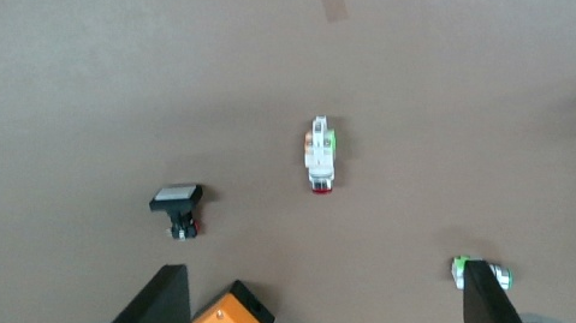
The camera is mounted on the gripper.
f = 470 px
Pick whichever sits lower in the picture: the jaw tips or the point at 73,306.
The point at 73,306.

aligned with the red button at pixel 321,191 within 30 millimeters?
No.

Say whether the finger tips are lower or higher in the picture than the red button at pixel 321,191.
Lower.

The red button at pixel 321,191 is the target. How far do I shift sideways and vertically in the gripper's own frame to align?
Left by 31 millimeters, down by 72 millimeters.

